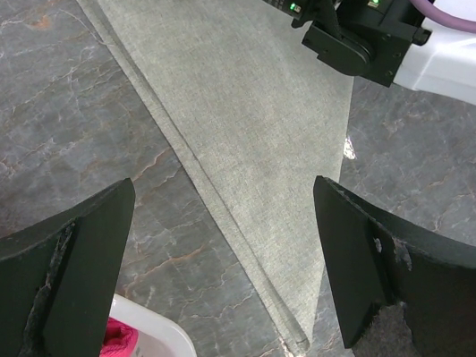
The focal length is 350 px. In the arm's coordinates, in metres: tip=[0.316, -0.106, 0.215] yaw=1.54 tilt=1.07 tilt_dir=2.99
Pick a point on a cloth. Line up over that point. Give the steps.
Cloth: at (250, 113)
Going straight down, the gripper lands at: (180, 198)
Gap right in the picture ≈ 0.071 m
Gap up in the picture ≈ 0.089 m
Picture right, in the arm's axes = (cos(yaw), sin(yaw)) = (cos(1.54), sin(1.54)) = (0.031, 1.000)
Picture up, in the arm's axes = (-sin(yaw), cos(yaw)) = (-1.000, 0.031)
Move = gap right × picture right + gap up × picture up = 0.071 × (0.031, 1.000) + 0.089 × (-1.000, 0.031) = (-0.087, 0.074) m
New position = tip + move = (0.316, -0.106) + (-0.087, 0.074) = (0.229, -0.032) m
Distance to move = √((-0.087)² + 0.074²) = 0.114 m
Lined up already (within 0.02 m)? 0.114 ≥ 0.02, so no
